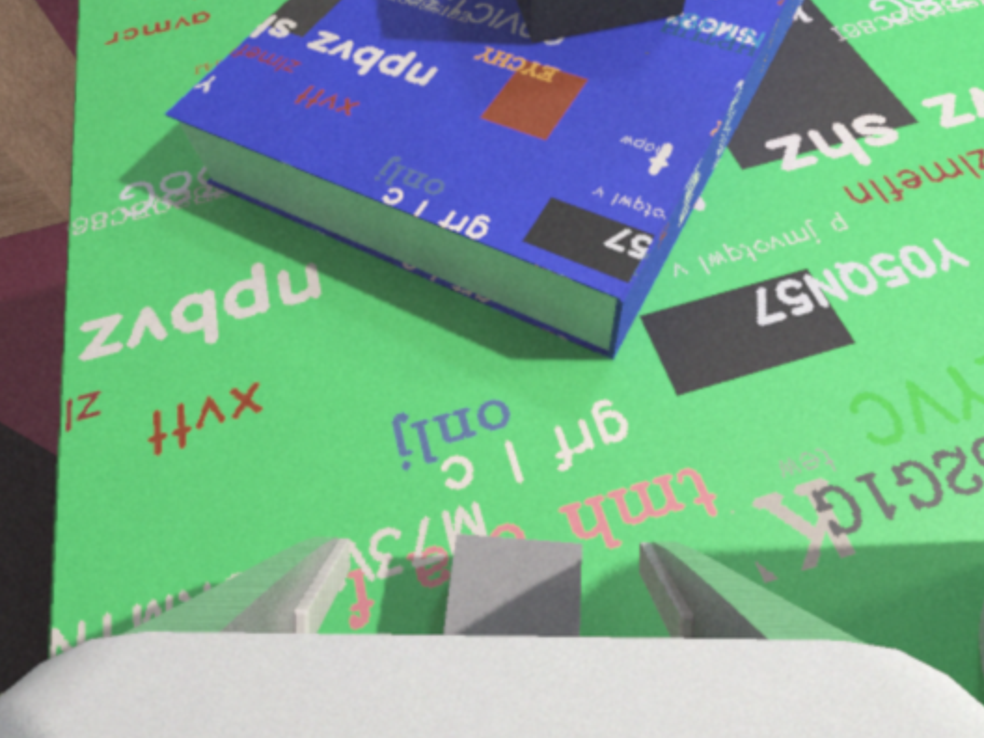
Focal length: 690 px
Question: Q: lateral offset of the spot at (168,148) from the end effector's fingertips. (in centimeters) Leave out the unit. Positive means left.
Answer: 13

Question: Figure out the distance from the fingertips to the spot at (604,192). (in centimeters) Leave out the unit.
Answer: 11

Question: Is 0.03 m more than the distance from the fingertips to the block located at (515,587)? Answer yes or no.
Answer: yes

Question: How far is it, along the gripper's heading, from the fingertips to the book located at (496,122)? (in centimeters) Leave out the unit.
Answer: 8

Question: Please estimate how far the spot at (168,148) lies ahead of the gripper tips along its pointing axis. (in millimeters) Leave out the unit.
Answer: 126

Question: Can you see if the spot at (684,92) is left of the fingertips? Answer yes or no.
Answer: no

